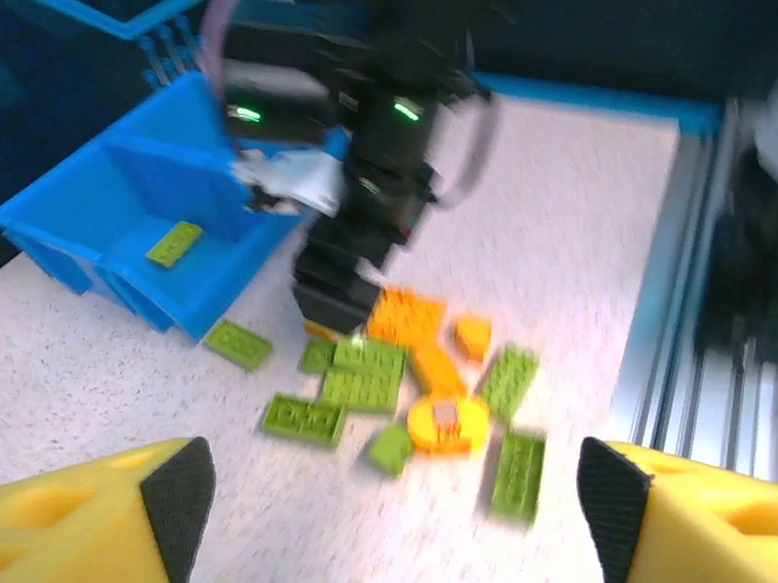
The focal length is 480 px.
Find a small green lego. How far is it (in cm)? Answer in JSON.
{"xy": [231, 340], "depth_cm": 46.3}
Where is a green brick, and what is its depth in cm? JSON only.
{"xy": [311, 422], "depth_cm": 39.2}
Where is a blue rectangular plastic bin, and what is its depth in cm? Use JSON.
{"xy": [88, 221], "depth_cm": 55.0}
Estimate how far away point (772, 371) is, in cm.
39.0
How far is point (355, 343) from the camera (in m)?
0.434
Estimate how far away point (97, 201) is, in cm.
55.3
